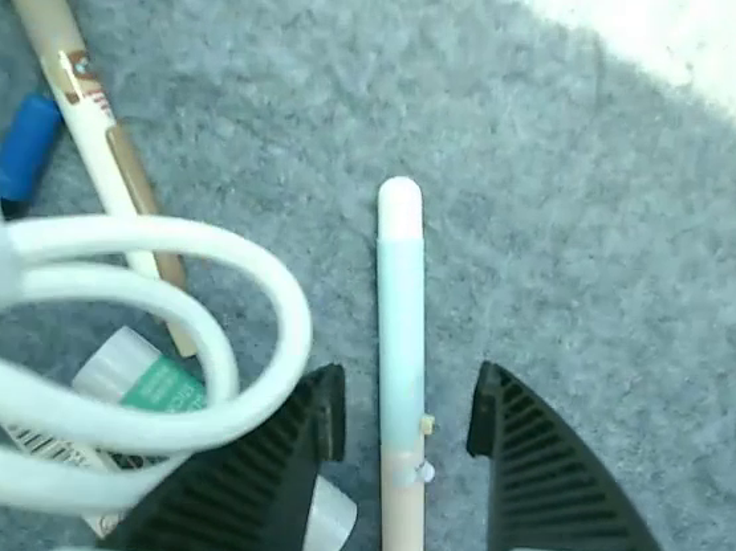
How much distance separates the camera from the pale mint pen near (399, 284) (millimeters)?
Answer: 156 mm
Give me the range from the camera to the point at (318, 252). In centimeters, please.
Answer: 16.1 cm
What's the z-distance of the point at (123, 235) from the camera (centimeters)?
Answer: 8.8 cm
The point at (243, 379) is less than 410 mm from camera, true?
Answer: yes
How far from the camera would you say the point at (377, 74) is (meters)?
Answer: 0.150 m
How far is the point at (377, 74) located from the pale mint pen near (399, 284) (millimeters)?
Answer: 53 mm
